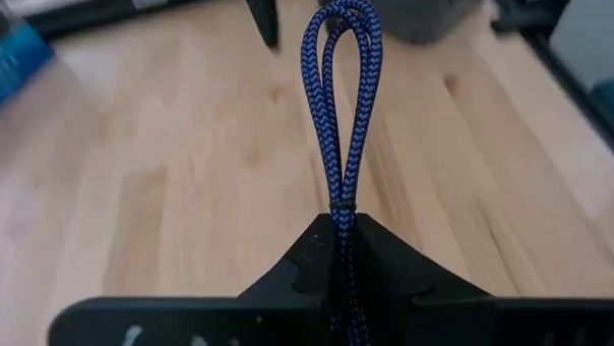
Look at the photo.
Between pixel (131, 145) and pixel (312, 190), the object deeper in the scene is pixel (131, 145).
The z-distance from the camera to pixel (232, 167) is 31 cm.
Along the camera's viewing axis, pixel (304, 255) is 7 cm out.
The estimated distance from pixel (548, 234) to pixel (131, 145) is 38 cm.
